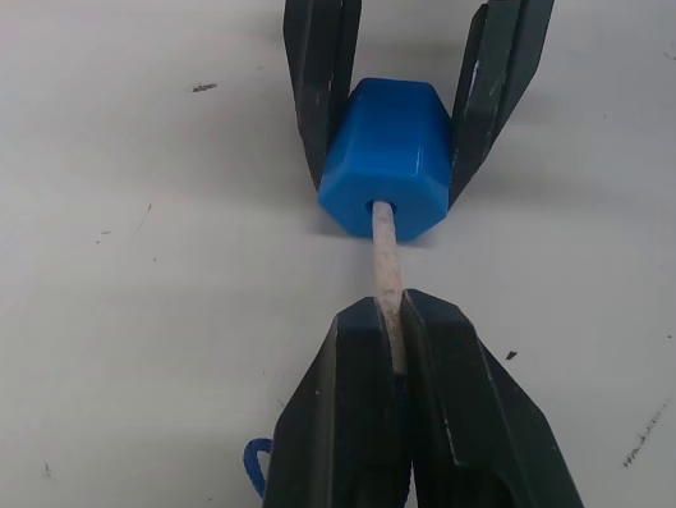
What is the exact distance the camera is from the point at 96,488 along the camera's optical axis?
4.10 inches

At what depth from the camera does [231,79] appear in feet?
0.541

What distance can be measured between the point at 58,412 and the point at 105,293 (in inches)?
1.17

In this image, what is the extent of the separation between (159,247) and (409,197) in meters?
0.067

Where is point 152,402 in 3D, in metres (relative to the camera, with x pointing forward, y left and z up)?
(0.113, 0.042, -0.033)

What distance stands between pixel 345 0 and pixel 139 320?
8.9 cm

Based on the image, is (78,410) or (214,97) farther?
(214,97)

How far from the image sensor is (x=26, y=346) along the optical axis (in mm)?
121

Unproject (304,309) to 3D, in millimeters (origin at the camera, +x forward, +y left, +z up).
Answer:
(123, 8, -13)

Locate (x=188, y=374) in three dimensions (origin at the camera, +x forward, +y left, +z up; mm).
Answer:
(116, 34, -28)

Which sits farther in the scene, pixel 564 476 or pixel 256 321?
pixel 256 321

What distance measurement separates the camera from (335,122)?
0.413 feet

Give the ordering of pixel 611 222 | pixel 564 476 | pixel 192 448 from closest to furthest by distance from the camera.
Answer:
pixel 564 476
pixel 192 448
pixel 611 222

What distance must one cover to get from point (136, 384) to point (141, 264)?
3.2 centimetres

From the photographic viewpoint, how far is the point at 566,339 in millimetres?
119

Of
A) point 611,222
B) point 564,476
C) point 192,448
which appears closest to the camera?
point 564,476

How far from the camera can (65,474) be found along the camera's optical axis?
10.6 cm

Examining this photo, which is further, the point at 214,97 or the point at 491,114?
the point at 214,97

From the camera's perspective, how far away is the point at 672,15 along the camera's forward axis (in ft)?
0.605

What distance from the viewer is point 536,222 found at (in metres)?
0.134

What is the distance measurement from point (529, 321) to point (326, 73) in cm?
7.6

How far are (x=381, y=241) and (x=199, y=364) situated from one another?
0.166 feet

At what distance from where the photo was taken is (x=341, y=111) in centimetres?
12.6
